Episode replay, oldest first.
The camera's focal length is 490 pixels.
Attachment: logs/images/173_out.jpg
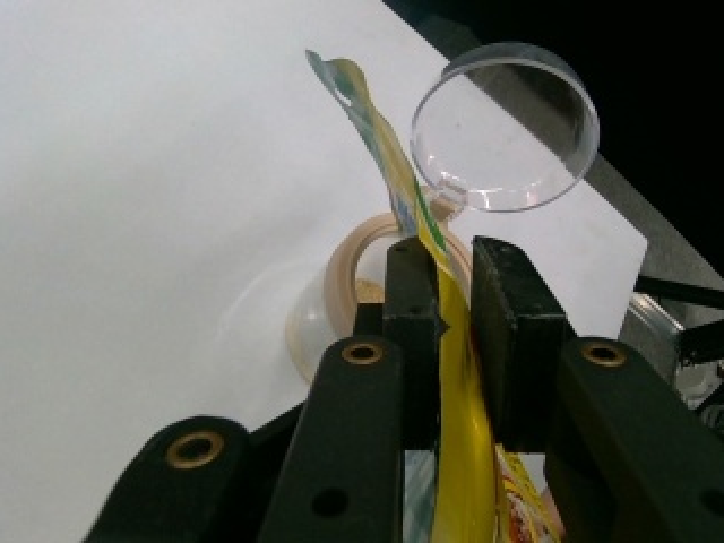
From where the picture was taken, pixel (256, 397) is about 0.278 metres away.
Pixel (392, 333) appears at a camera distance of 0.081 metres.
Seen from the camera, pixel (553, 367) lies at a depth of 0.080 metres.
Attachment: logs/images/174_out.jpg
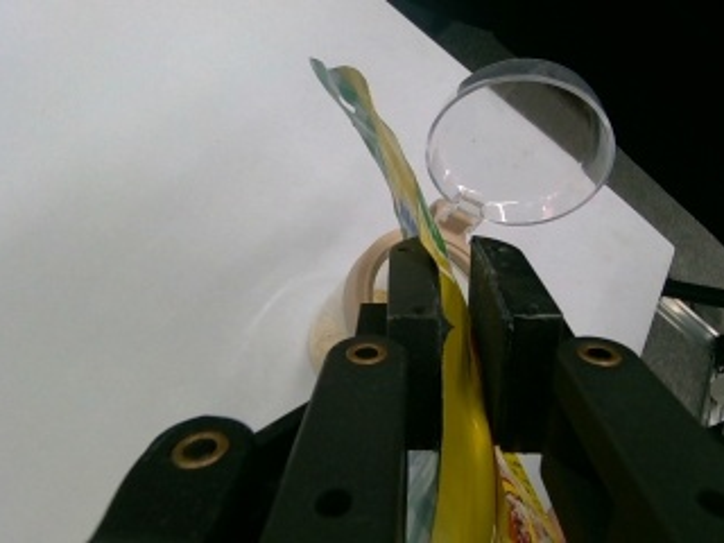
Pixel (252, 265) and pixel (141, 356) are 0.079 metres apart.
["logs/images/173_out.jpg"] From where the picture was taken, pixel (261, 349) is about 0.288 metres away.
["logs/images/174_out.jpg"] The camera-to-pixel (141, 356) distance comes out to 0.270 metres.
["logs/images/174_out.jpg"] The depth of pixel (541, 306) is 0.081 metres.
